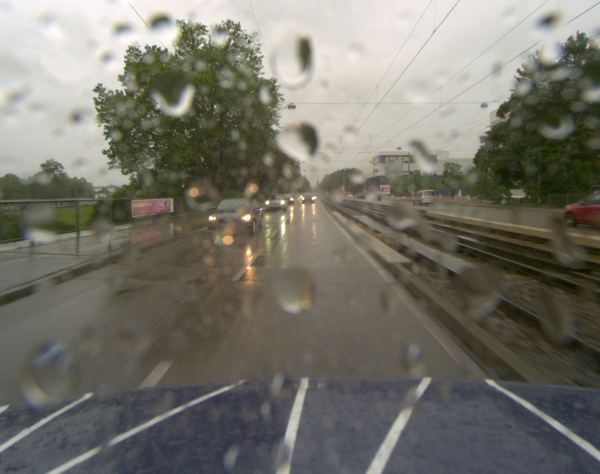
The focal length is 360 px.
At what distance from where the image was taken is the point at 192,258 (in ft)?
30.7

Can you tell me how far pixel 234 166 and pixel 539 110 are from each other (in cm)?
3830

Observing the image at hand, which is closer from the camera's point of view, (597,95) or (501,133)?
(597,95)

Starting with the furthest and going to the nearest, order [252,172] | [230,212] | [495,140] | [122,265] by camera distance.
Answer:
1. [252,172]
2. [495,140]
3. [230,212]
4. [122,265]

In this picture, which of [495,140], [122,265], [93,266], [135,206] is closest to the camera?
[93,266]

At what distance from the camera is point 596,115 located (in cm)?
2966

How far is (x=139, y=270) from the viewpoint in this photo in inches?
317

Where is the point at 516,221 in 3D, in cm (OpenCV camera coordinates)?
(1020, -80, 1687)

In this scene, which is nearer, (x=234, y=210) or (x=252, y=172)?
(x=234, y=210)

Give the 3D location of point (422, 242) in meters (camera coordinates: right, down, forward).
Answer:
(4.12, 0.13, 12.19)

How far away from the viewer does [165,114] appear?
27.2 metres

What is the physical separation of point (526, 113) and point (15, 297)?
1539 inches

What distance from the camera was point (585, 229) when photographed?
1344 cm

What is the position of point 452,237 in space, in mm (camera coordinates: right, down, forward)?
(5002, -29, 11909)

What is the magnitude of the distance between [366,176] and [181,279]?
67.1 m

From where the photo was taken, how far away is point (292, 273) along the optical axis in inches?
280

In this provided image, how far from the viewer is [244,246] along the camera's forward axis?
1133 centimetres

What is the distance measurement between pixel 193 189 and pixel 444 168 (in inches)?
1644

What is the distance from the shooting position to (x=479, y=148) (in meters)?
39.0

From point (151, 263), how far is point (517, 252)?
933cm

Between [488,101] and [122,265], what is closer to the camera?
[122,265]

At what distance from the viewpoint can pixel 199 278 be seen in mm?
7192

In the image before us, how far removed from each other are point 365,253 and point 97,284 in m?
5.73
